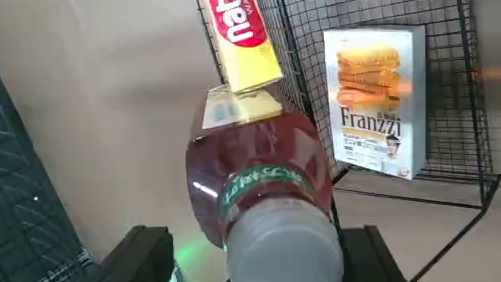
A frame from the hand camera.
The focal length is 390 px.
Operator: The bottle at <264, 242>: which way does the white Franzzi box at <375, 64> have to move to get there, right or left?
A) left
B) right
Robot: A
Operator: Is the white Franzzi box at <375, 64> at a larger or smaller distance from the camera than the bottle at <264, 242>? Choose farther or closer.
A) closer
B) farther
Robot: B
Operator: If the white Franzzi box at <375, 64> were slid to the bottle at <264, 242>, which way would it move in the image, down or up?
A) down
B) up
Robot: A
Operator: Is the white Franzzi box at <375, 64> under 0.2 metres wide?
A) No
B) Yes
Robot: B
